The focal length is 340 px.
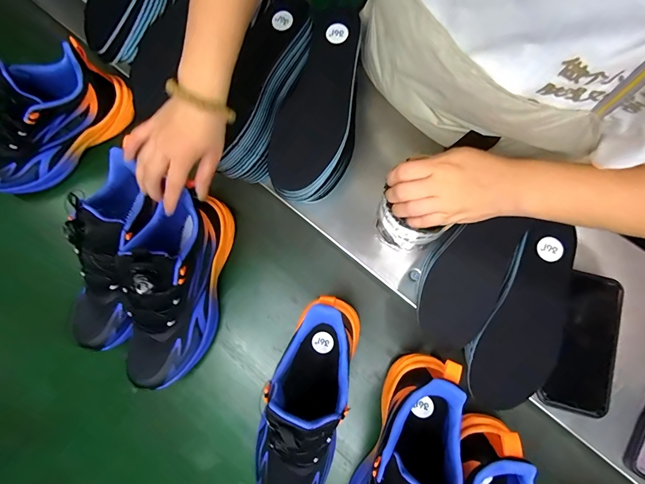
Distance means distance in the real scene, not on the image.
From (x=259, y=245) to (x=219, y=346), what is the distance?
152 mm

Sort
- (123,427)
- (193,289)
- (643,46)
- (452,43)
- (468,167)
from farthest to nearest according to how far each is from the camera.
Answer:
(123,427) > (193,289) > (468,167) > (452,43) > (643,46)

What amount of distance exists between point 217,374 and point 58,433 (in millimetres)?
255

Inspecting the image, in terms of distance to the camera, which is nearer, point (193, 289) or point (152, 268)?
point (152, 268)

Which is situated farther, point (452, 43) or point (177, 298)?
point (177, 298)

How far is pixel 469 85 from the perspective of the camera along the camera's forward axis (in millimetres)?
237

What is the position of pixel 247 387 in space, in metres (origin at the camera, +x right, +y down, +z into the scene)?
(-0.104, 0.203, 0.474)

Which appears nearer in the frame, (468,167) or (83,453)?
(468,167)

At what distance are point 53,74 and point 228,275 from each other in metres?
0.380

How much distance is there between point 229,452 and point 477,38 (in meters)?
0.523

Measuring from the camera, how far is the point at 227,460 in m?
0.451

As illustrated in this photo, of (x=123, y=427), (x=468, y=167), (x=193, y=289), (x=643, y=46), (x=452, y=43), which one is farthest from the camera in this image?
(x=123, y=427)

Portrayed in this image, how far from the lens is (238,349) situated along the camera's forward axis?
1.548 feet

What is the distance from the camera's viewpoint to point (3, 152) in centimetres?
50.2

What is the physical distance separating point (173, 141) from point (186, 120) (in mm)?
26

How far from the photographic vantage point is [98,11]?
1.548ft

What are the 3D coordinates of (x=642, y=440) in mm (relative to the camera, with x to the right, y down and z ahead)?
(356, 221, 379)

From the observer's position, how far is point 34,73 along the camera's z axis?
473 millimetres

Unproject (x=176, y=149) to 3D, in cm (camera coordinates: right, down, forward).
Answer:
(-15.0, -9.5, 34.9)

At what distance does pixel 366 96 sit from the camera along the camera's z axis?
0.517m

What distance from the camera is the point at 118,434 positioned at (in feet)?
1.555

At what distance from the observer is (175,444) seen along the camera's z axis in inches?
18.13

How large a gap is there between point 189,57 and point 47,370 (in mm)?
512
